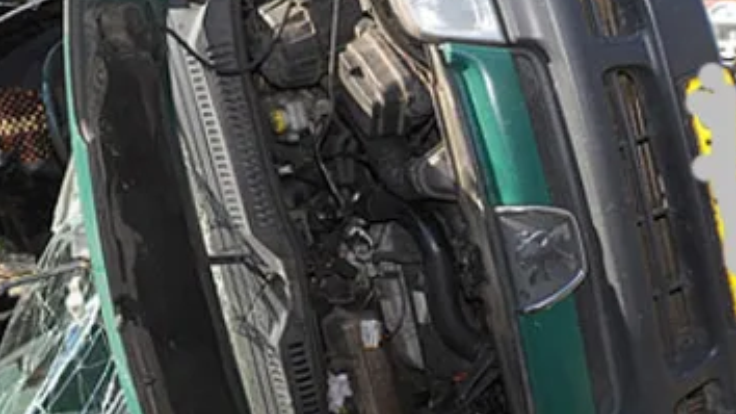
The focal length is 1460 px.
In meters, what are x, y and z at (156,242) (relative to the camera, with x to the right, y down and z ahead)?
(-0.51, 0.09, 3.50)

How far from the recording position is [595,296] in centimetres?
320

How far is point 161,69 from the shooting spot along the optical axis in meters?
3.61

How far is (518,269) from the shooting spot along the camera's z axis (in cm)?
322

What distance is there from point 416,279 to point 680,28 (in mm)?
877

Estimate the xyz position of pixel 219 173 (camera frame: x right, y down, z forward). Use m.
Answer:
(-0.37, -0.08, 3.59)

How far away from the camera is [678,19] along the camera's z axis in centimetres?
343

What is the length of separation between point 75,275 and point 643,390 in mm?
1587

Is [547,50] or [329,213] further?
[329,213]

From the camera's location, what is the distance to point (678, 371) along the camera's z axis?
331 cm

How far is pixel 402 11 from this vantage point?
331cm

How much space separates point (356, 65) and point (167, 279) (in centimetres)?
71

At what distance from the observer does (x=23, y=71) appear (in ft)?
17.3

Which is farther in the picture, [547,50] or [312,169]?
[312,169]

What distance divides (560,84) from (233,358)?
1073 mm

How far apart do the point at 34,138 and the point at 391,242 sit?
1.99m

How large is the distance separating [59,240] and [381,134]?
990 millimetres

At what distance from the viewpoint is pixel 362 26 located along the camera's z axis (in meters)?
3.71

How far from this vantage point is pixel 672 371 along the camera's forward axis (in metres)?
3.29

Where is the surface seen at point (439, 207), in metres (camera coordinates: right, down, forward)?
(0.18, 0.00, 3.62)
